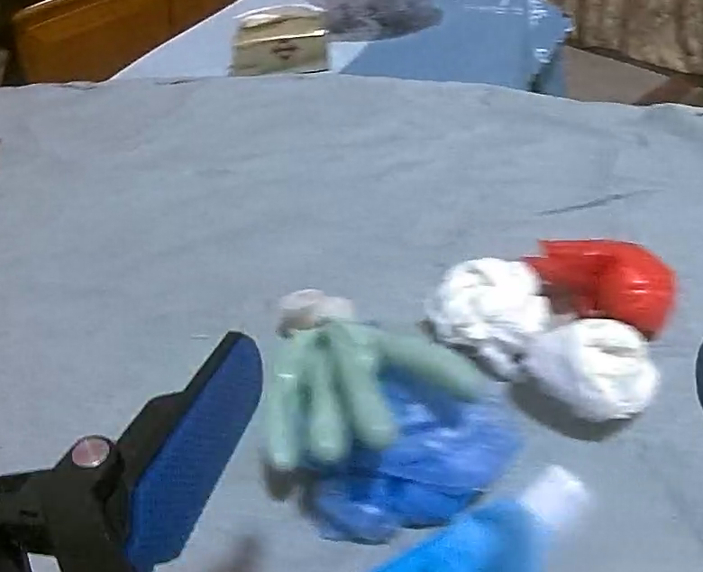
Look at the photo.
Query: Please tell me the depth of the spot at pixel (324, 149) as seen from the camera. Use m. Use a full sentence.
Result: Seen from the camera, the spot at pixel (324, 149) lies at a depth of 0.483 meters.
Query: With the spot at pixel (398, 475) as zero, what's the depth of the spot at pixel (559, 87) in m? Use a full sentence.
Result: The spot at pixel (559, 87) is more remote from the camera than the spot at pixel (398, 475) by 0.845 meters.
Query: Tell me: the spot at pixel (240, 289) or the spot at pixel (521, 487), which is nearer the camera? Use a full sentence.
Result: Comparing how far the spot at pixel (240, 289) and the spot at pixel (521, 487) are from the camera, the nearer is the spot at pixel (521, 487).
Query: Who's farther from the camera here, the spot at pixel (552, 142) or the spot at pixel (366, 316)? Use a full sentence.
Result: Between the spot at pixel (366, 316) and the spot at pixel (552, 142), the one that lies farther from the camera is the spot at pixel (552, 142).
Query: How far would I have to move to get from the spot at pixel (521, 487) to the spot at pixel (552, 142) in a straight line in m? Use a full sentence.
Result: A straight line from the spot at pixel (521, 487) to the spot at pixel (552, 142) would be 0.328 meters long.
